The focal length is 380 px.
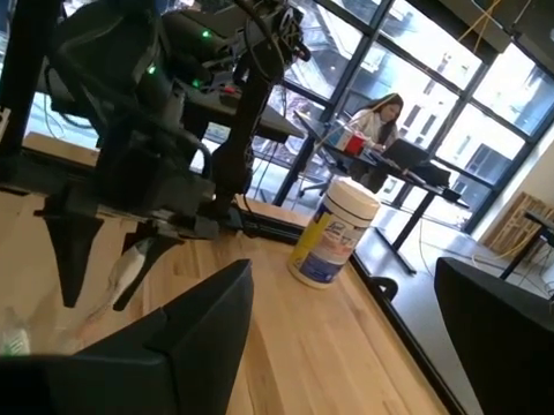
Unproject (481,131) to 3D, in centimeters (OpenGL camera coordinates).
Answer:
(259.1, 95.9, -445.6)

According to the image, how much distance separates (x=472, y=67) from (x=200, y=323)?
4746mm

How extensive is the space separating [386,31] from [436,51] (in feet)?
2.126

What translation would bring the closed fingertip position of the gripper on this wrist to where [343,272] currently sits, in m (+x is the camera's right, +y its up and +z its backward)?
(0.136, -0.135, -0.761)

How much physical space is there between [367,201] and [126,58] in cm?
51.8

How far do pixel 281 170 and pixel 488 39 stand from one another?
8.755 ft

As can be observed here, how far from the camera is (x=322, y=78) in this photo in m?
3.680

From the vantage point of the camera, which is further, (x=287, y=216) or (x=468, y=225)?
(x=468, y=225)

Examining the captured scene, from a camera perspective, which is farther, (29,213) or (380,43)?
(380,43)

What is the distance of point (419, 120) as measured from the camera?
4.141 metres

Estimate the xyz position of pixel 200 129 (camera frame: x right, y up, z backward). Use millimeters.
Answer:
(-215, 221, -1082)

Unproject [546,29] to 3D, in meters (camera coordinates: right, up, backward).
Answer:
(2.981, 1.982, -3.795)

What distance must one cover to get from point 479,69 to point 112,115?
4.634 meters

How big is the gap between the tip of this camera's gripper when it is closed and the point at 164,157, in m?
0.233

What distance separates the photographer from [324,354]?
0.597m

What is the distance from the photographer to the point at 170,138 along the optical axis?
13.24 inches

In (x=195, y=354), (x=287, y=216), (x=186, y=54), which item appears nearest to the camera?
(x=195, y=354)

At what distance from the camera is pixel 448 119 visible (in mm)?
4213

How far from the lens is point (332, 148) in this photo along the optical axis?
250.8 centimetres

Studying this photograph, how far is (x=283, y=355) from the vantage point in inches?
21.88

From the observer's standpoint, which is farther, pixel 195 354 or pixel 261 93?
pixel 261 93

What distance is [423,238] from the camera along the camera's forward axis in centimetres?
430.5

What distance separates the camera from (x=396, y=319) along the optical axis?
763 mm

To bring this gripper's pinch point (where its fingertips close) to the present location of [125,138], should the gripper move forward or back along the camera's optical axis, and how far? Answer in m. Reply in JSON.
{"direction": "forward", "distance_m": 0.208}

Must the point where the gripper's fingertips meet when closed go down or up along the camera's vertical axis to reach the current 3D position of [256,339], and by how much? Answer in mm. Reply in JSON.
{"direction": "down", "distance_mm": 179}

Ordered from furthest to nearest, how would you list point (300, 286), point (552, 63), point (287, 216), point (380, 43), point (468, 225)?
point (468, 225), point (552, 63), point (380, 43), point (287, 216), point (300, 286)

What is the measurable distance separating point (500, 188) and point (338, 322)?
17.219 feet
